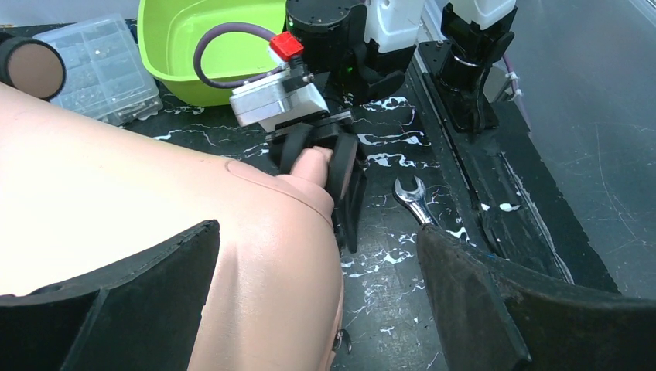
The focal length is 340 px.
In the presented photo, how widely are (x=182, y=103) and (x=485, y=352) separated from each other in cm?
52.7

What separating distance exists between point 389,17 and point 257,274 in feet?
0.867

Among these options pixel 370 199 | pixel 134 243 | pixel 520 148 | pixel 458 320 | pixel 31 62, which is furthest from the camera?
pixel 520 148

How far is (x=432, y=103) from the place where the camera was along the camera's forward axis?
1.749ft

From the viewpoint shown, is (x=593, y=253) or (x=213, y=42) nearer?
(x=593, y=253)

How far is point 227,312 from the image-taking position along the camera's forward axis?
0.151 metres

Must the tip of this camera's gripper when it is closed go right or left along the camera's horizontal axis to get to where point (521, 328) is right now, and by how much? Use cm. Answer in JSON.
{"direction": "right", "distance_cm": 4.6}

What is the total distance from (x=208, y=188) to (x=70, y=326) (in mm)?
126

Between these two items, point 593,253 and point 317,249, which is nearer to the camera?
point 317,249

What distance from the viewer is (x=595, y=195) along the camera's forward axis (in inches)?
18.02

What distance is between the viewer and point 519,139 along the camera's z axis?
0.503 m

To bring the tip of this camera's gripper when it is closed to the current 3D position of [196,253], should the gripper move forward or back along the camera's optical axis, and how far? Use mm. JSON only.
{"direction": "back", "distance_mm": 26}

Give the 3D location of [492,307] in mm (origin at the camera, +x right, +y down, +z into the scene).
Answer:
(44, 30, 85)

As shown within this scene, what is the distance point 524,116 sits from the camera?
0.527 m

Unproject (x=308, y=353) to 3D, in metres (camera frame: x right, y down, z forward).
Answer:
(-0.007, 0.080, 0.161)

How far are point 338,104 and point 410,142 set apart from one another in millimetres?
214

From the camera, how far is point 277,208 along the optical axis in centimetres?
18.2

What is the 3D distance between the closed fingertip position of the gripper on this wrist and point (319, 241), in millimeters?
36

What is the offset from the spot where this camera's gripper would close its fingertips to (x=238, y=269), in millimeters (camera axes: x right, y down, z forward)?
(-37, 21, 10)

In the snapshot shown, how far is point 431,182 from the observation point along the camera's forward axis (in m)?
0.460

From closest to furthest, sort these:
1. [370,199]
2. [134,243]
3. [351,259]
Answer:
[134,243] < [351,259] < [370,199]

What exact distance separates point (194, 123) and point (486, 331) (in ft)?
1.611

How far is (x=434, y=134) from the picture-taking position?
0.505 meters

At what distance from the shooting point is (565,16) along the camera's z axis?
0.664 meters

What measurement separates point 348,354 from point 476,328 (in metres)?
0.294

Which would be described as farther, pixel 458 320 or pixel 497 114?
pixel 497 114

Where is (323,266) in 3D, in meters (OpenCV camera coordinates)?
(0.001, 0.041, 0.179)
